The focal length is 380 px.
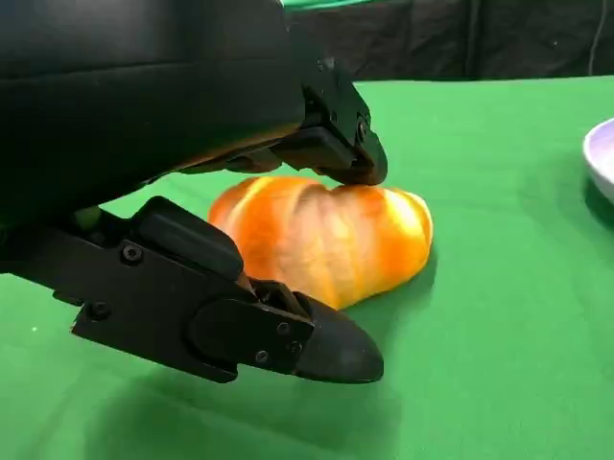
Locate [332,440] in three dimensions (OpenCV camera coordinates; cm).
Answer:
(0.6, 6.6, 11.9)

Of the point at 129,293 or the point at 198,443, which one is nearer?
the point at 129,293

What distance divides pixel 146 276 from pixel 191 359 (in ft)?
0.074

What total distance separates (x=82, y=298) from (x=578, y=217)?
228mm

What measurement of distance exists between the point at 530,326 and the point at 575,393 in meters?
0.029

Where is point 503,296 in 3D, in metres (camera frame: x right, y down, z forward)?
(0.081, 0.028, 0.160)

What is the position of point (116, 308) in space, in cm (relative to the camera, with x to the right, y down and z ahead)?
(-4.1, 1.6, 7.9)

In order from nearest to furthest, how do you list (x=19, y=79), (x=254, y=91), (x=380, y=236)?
(x=19, y=79), (x=254, y=91), (x=380, y=236)

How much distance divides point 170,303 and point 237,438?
67 millimetres

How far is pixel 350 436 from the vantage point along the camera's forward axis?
119mm

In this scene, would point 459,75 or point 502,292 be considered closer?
point 502,292

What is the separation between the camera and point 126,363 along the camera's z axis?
6.14 inches

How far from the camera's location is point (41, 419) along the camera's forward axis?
138 millimetres

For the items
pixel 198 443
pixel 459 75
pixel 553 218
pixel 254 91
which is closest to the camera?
pixel 254 91

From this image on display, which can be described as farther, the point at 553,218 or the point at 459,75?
the point at 459,75

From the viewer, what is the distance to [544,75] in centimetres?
79.6

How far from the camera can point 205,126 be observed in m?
0.069

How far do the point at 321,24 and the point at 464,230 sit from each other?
862 millimetres

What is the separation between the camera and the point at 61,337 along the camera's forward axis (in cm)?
17.4

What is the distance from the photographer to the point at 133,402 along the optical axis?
13.9cm

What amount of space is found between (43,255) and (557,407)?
14.6 centimetres

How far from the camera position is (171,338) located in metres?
0.084

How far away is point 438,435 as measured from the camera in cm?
11.5
